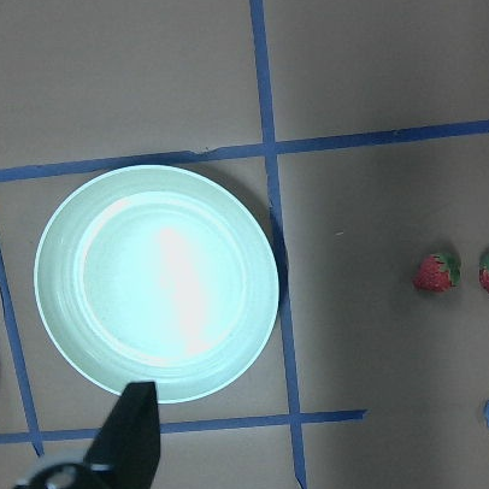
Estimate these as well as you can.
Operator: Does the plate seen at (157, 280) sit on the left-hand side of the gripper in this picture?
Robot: Yes
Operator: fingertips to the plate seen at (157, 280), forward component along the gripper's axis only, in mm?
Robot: 300mm
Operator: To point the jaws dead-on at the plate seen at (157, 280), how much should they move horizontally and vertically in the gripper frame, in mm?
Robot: 124mm left, 40mm down
